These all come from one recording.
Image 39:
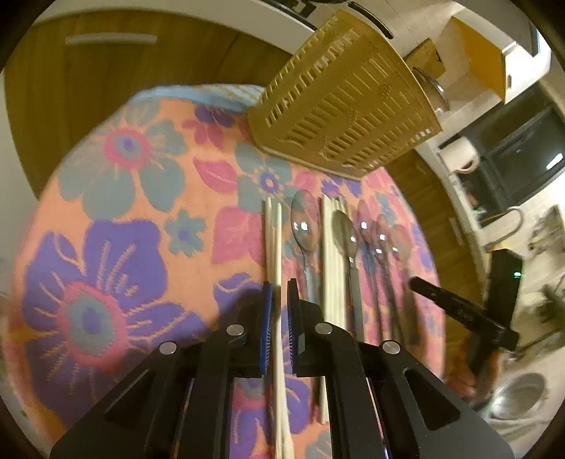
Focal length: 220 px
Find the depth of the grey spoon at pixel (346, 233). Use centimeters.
20.6 cm
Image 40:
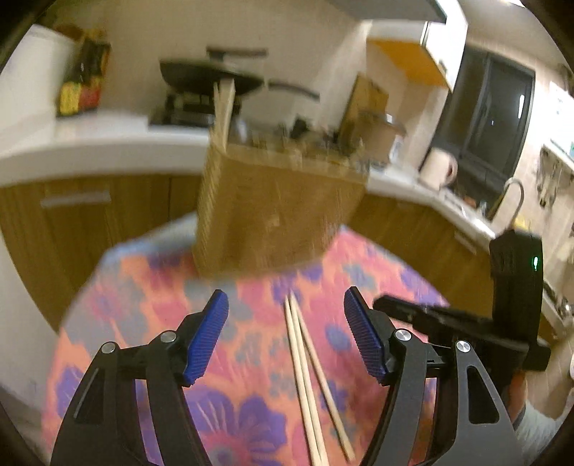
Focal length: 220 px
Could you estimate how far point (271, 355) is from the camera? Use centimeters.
18.4 cm
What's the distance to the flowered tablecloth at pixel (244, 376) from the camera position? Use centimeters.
15.7 cm
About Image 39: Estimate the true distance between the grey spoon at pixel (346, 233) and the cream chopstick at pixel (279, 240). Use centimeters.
8.3 cm
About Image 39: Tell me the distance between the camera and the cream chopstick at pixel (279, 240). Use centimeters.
15.4 cm
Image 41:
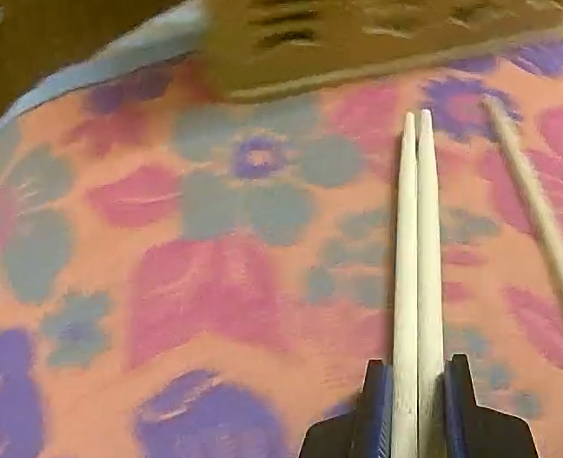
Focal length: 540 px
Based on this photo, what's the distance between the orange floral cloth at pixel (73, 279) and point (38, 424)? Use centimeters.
4.9 cm
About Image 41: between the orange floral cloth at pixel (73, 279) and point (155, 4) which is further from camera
point (155, 4)
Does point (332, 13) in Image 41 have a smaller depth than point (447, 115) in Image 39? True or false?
true
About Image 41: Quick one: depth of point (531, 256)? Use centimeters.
15.0 cm
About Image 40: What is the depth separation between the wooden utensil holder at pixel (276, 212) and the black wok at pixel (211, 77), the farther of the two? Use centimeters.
17.8 cm
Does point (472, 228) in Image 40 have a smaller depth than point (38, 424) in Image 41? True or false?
false
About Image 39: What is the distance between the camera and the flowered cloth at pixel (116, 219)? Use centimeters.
9.4 cm
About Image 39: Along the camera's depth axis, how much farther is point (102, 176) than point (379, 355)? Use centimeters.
2.8 cm
